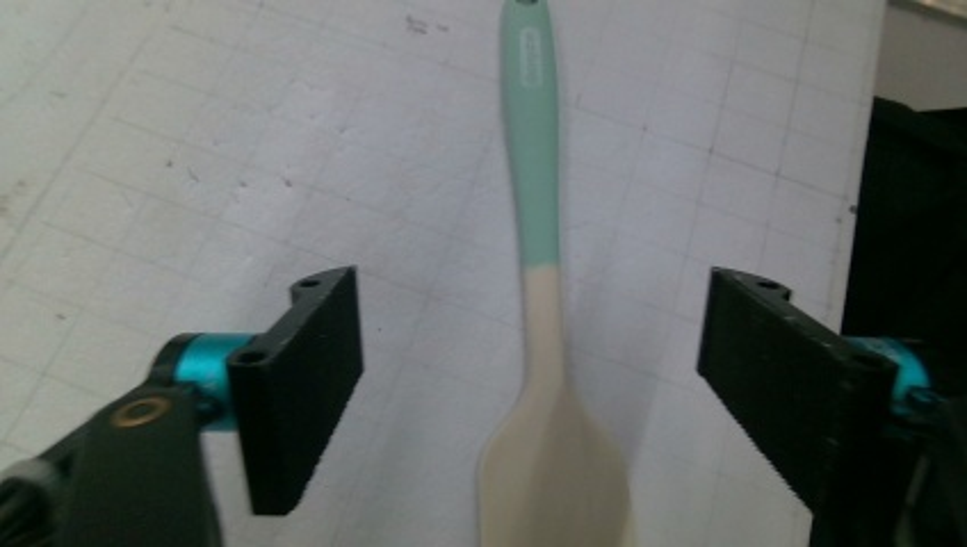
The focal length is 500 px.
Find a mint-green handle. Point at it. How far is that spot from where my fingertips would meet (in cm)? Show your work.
Where the fingertips would meet: at (525, 306), depth ≈ 11.4 cm
Mint-green handle: at (527, 69), depth ≈ 17.5 cm
Ahead = object depth - fingertip depth = 17.5 - 11.4 = 6.1 cm
Right of the fingertips ≈ 0.6 cm
Down from the fingertips ≈ -8.0 cm
Total distance = √(ahead² + right² + down²) = √(6.1² + 0.6² + (-8.0)²) = 10.1 cm
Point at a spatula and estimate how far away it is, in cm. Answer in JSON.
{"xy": [555, 497], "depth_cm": 13.6}
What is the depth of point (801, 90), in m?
0.18
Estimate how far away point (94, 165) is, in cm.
15.9
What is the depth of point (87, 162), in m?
0.16
